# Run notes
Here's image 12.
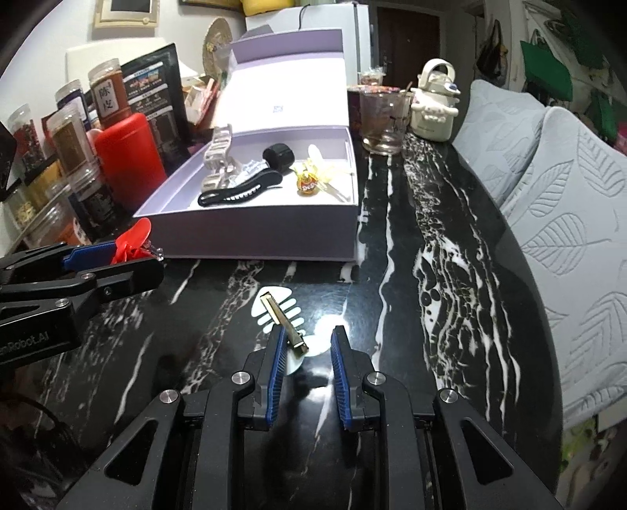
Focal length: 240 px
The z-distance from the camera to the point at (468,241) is 0.22 m.
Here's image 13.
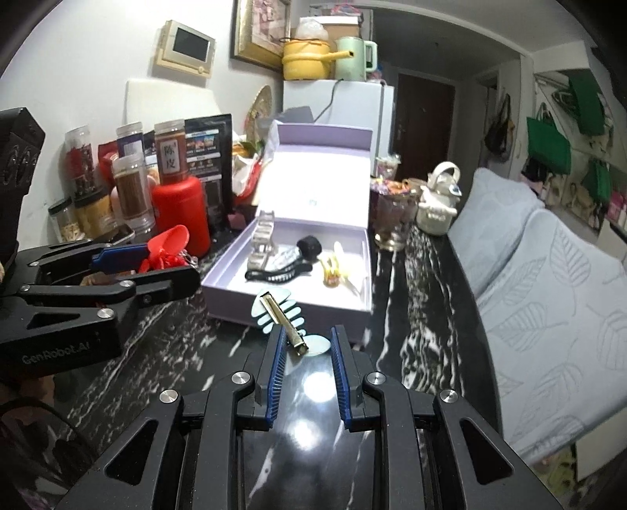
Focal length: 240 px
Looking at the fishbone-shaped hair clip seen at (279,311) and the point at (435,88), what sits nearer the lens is the fishbone-shaped hair clip seen at (279,311).
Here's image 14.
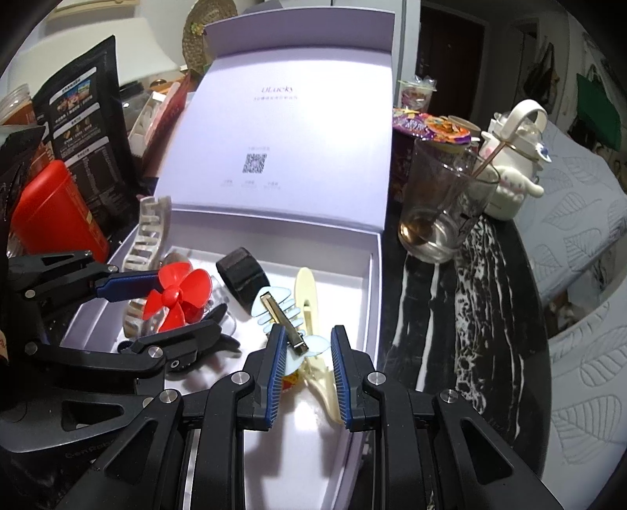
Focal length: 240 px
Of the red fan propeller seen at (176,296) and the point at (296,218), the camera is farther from the point at (296,218).
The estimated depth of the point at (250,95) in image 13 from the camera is 0.81 m.
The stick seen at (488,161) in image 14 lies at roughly 0.17 m from the camera.
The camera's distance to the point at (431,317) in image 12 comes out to 0.17 m.
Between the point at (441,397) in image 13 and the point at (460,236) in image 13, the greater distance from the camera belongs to the point at (460,236) in image 13.
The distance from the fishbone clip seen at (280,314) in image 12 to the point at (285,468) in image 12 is 0.10 m.
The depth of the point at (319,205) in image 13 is 0.47 m.
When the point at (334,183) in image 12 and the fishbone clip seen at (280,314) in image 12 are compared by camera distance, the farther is the point at (334,183) in image 12.
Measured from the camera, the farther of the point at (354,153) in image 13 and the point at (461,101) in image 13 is the point at (461,101) in image 13.
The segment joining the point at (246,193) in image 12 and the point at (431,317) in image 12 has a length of 0.25 m.
